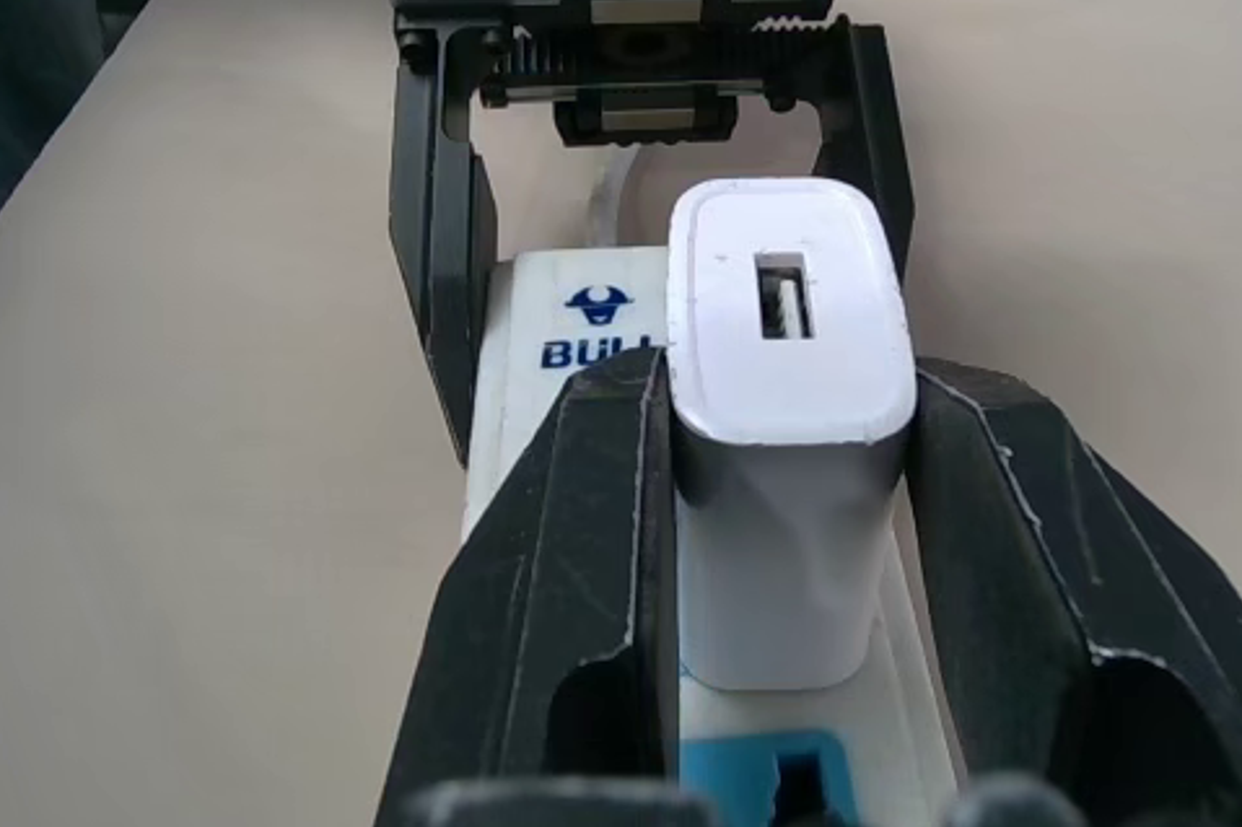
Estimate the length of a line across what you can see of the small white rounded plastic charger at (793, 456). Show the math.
True size ≈ 5.6 cm
Opposite edges: (785, 180), (800, 691)
Size in the image = √((800 - 785)² + (691 - 180)²) = 511 px
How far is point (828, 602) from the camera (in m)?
0.10
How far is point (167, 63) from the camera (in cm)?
26.2
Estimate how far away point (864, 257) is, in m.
0.10
